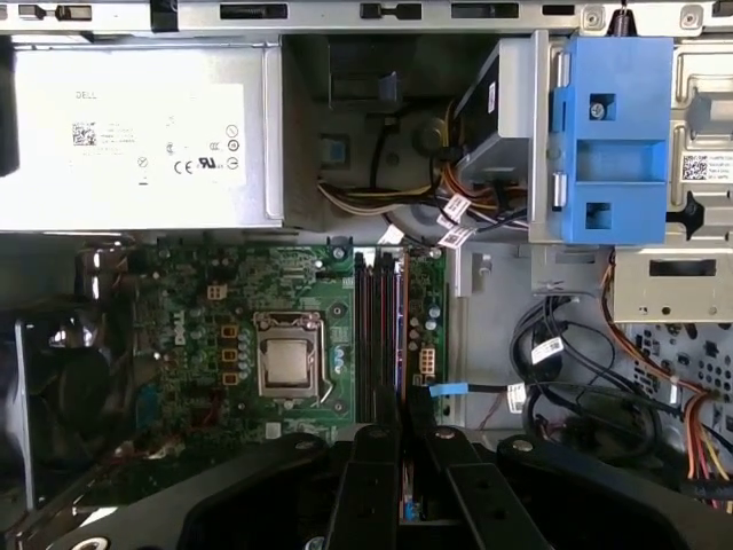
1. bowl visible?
nope
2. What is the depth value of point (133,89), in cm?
approx. 19.2 centimetres
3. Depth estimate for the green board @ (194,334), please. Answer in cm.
approx. 33.9 centimetres
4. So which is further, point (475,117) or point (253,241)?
point (253,241)
